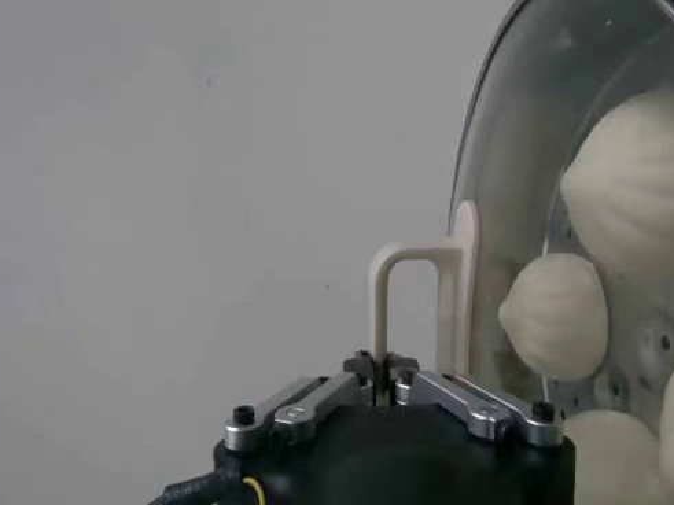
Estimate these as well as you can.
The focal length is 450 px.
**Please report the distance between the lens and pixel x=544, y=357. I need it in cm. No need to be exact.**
27cm or so.

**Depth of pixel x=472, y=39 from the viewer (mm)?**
Looks like 489mm.

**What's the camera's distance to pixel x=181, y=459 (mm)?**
About 556mm from the camera.

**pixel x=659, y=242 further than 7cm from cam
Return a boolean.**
true

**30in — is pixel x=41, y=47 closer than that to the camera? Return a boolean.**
true

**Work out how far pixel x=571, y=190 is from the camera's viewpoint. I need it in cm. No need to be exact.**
23cm.

